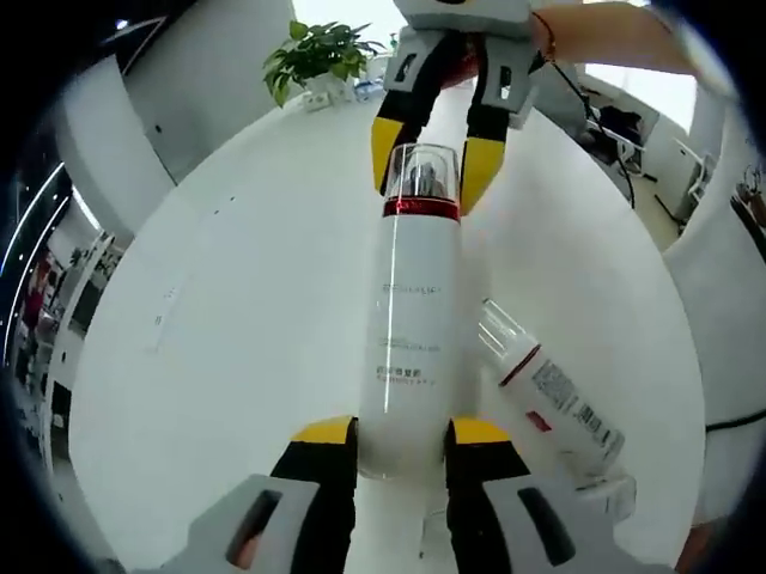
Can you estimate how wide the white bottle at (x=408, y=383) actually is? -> My estimate is 3.6 cm.
